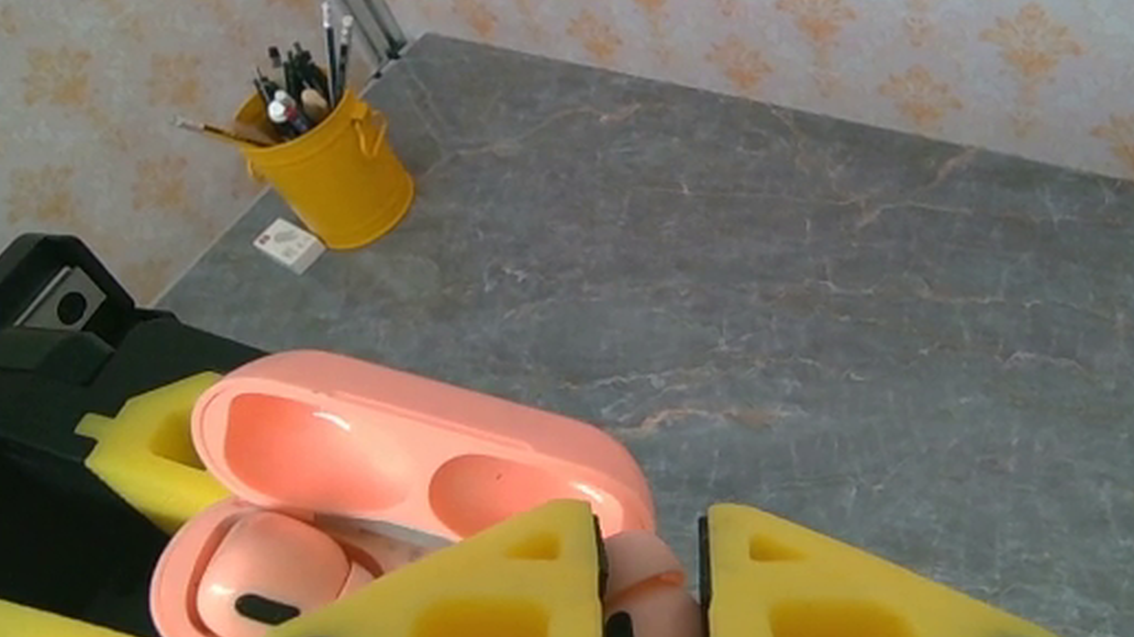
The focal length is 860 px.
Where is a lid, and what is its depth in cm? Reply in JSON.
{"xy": [324, 433], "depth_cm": 11.1}
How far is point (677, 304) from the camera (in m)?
0.579
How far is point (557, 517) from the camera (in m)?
0.085
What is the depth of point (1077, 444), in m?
0.456
